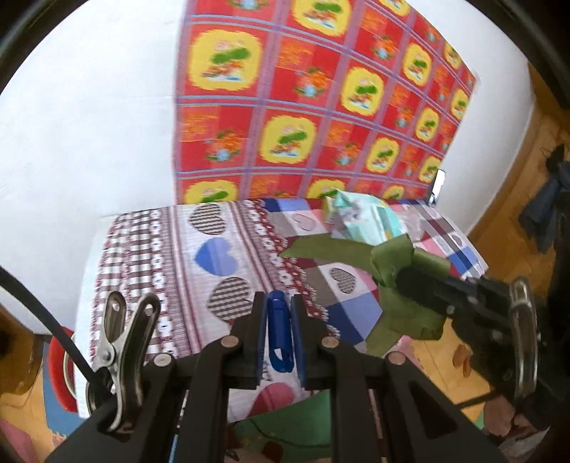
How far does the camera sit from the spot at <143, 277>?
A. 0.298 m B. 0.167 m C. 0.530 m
A
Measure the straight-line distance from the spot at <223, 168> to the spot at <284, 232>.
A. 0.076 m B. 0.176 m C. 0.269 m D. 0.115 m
B
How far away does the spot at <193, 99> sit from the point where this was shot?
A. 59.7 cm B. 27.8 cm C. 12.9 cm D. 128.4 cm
B
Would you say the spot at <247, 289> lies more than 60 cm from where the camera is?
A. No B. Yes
A
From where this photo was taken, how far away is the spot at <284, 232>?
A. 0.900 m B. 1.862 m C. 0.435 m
C
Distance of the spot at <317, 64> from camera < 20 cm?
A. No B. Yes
A
